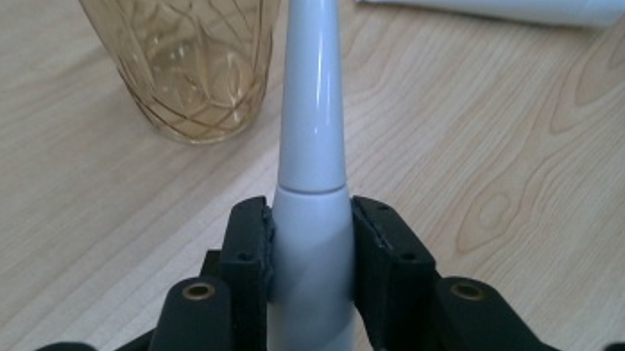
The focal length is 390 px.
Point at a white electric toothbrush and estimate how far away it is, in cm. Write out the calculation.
Pixel: (312, 287)
Endpoints: (272, 207), (349, 208)
Size in pixels = sqrt((349 - 272)^2 + (208 - 207)^2) = 77 px
True size: about 1.9 cm
Depth = focal length * true size / size in pixels = 390 * 1.9 / 77 = 9.6 cm
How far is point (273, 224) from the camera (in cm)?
9.5
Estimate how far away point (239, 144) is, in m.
0.21
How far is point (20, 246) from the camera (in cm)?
18.3
